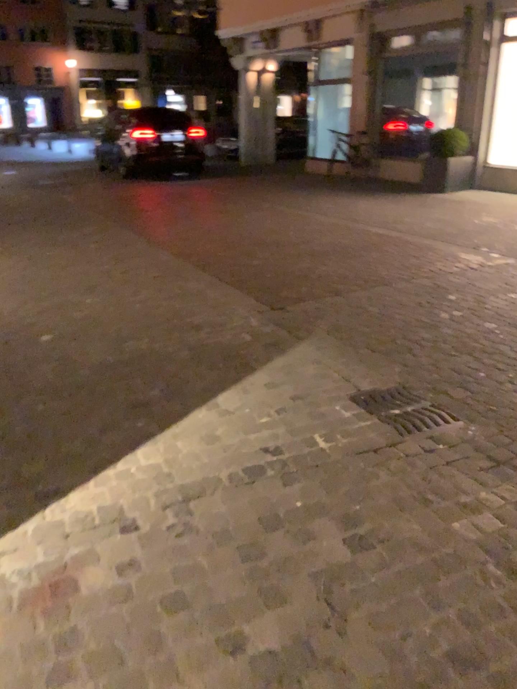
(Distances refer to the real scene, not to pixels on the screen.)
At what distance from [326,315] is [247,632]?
2854 millimetres

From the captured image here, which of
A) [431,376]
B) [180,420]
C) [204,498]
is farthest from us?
[431,376]

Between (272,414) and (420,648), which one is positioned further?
(272,414)

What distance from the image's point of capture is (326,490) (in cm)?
223

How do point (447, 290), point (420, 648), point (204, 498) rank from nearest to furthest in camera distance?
point (420, 648) → point (204, 498) → point (447, 290)

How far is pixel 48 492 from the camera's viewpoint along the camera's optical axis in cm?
221

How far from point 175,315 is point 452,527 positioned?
2.75 metres

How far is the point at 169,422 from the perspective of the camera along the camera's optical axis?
2.75 m

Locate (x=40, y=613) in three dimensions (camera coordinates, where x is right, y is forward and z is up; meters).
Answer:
(-0.63, 1.66, -0.80)

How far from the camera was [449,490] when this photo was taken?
7.31 feet

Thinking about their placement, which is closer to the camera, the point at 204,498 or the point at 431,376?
the point at 204,498

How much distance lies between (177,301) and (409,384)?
214cm

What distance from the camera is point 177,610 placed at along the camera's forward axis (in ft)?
5.48

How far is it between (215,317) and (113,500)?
2.23 metres

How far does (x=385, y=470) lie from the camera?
7.75ft

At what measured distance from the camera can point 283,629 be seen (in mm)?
1607

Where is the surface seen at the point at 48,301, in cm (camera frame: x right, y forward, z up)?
(-168, 463, 29)

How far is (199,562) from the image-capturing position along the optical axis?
1855 mm

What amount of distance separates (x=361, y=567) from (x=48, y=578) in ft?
3.21

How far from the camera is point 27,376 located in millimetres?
3264

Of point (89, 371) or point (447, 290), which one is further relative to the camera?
point (447, 290)

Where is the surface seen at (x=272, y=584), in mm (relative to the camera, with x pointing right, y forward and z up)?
(45, 1769, -758)

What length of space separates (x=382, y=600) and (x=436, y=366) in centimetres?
187
